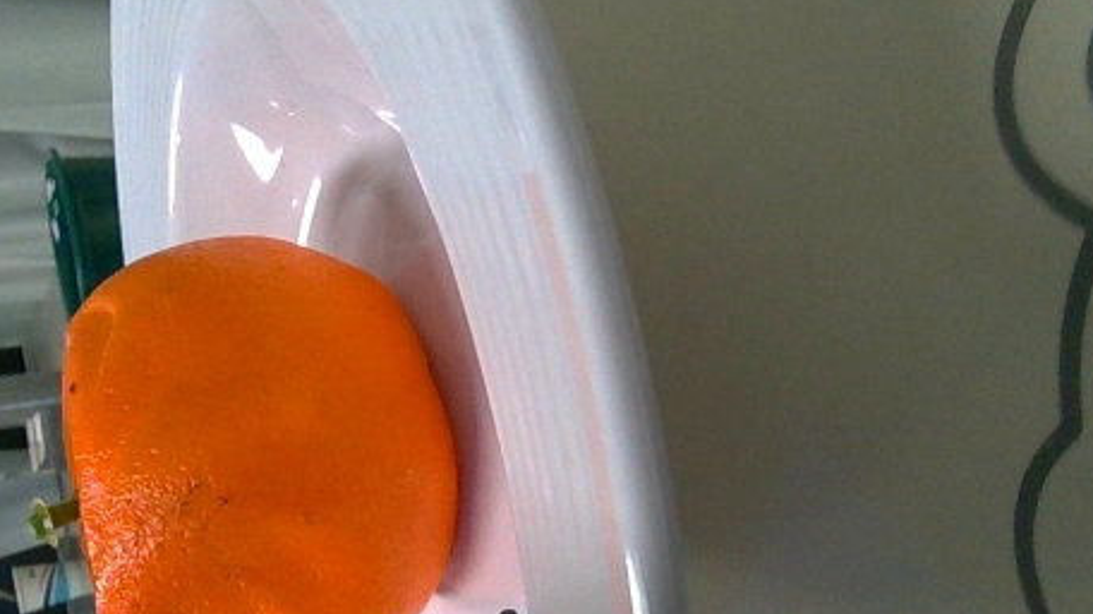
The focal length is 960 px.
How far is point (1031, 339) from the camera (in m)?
0.10
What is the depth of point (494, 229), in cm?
7.0
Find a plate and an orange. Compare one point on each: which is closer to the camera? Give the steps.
Plate: pixel (339, 85), depth ~ 15.6 cm
Orange: pixel (262, 464), depth ~ 13.5 cm
Comparison: 13.5 < 15.6
Closer to the camera: orange
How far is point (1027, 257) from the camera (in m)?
0.10
